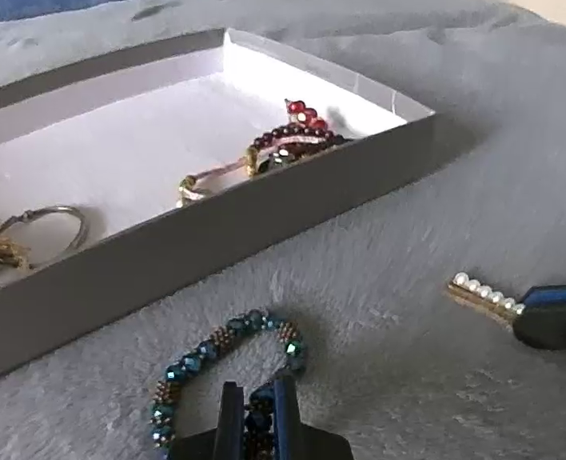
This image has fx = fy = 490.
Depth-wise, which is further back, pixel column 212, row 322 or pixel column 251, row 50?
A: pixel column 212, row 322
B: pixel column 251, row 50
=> B
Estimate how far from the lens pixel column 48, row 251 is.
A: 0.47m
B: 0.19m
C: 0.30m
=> B
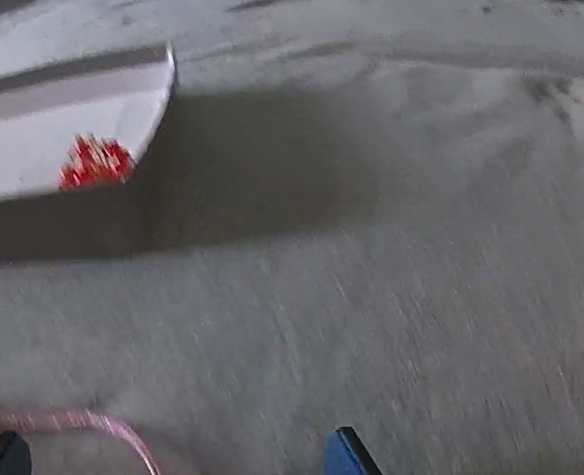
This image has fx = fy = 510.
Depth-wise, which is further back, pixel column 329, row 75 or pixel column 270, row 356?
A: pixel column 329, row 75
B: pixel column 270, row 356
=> A
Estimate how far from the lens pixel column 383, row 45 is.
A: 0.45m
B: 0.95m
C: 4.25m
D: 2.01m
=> A
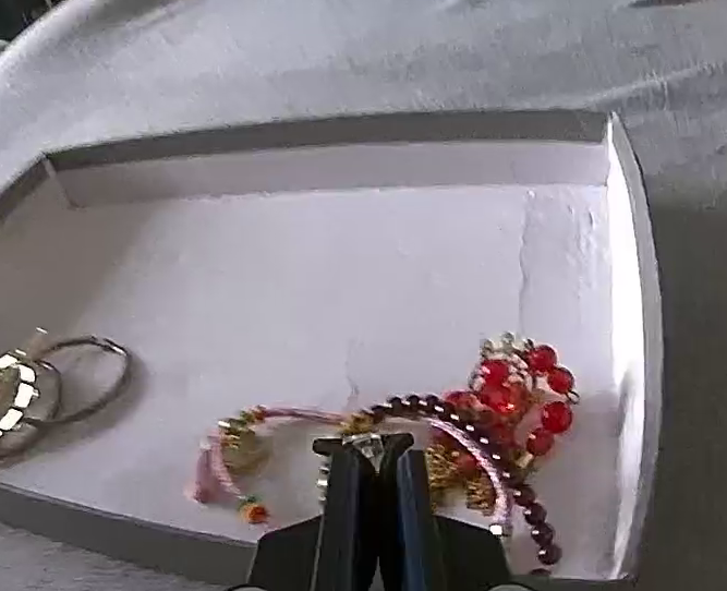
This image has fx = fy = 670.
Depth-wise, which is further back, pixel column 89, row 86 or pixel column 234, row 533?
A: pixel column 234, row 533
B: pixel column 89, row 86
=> B
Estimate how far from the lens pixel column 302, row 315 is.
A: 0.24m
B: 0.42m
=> A
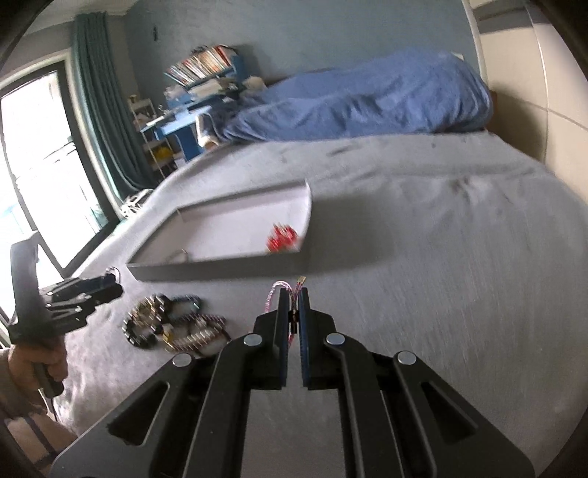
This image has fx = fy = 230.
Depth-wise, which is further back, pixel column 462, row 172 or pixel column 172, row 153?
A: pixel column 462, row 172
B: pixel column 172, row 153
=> B
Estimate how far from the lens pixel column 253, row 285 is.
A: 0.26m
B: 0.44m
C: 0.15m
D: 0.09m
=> A
